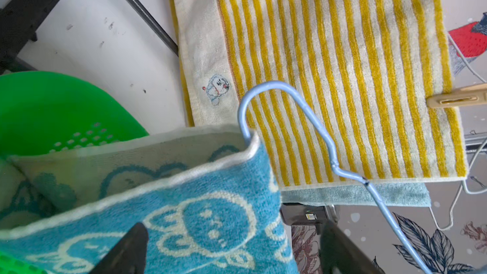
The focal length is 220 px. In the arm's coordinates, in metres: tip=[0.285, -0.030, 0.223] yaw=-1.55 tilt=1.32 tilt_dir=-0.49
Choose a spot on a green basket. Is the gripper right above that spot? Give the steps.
Green basket: at (24, 112)
Spot straight below the gripper: (107, 235)
Error right in the image ≈ -0.045 m
Error up in the image ≈ 0.067 m
Image right, in the arm's axes = (cos(yaw), sin(yaw)) = (cos(-1.55), sin(-1.55)) = (0.021, -1.000)
Image up, in the arm's axes = (-sin(yaw), cos(yaw)) = (1.000, 0.021)
Move = error right × image right + error up × image up = -0.045 × (0.021, -1.000) + 0.067 × (1.000, 0.021) = (0.066, 0.046) m
New position = tip + move = (0.285, -0.030) + (0.066, 0.046) = (0.351, 0.016) m
Length of the move = √(0.066² + 0.046²) = 0.080 m
Lined up (within 0.02 m)? 0.080 ≥ 0.02, so no
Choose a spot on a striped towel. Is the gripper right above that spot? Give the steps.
Striped towel: at (316, 11)
Spot straight below the gripper: (107, 235)
Error right in the image ≈ 0.110 m
Error up in the image ≈ 0.227 m
Image right, in the arm's axes = (cos(yaw), sin(yaw)) = (cos(-1.55), sin(-1.55)) = (0.021, -1.000)
Image up, in the arm's axes = (-sin(yaw), cos(yaw)) = (1.000, 0.021)
Move = error right × image right + error up × image up = 0.110 × (0.021, -1.000) + 0.227 × (1.000, 0.021) = (0.229, -0.105) m
New position = tip + move = (0.285, -0.030) + (0.229, -0.105) = (0.514, -0.135) m
Length of the move = √(0.229² + (-0.105)²) = 0.252 m
Lined up (within 0.02 m)? 0.252 ≥ 0.02, so no
